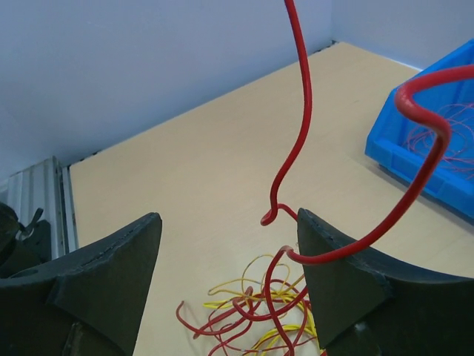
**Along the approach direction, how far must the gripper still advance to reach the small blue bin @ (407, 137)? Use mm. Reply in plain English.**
The axial distance from the jaws to the small blue bin @ (407, 137) is 251 mm.

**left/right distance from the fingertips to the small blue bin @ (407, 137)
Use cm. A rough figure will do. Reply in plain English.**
The arm's lateral step to align the jaws with the small blue bin @ (407, 137) is 26 cm to the right.

